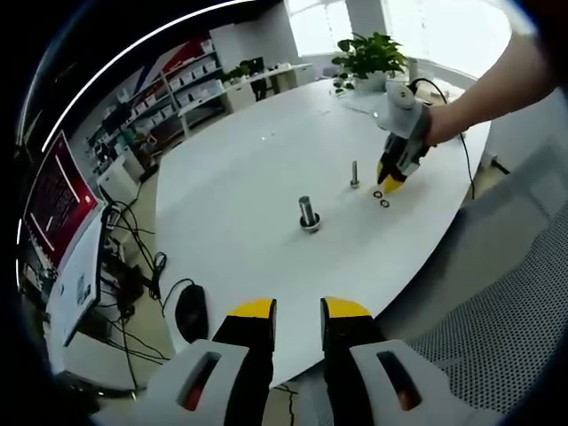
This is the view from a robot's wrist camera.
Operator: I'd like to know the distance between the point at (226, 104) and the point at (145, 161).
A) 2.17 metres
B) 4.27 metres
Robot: A)
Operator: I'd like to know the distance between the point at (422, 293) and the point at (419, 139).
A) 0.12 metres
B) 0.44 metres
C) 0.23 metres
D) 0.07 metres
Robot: C)
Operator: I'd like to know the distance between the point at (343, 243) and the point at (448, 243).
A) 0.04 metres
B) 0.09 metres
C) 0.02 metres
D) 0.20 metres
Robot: D)
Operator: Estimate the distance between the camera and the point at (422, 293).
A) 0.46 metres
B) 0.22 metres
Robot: B)
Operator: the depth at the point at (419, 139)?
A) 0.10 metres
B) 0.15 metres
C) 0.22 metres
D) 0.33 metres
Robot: C)
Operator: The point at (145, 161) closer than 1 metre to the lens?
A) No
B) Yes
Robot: A)
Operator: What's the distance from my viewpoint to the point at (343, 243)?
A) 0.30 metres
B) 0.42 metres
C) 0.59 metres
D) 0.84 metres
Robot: A)
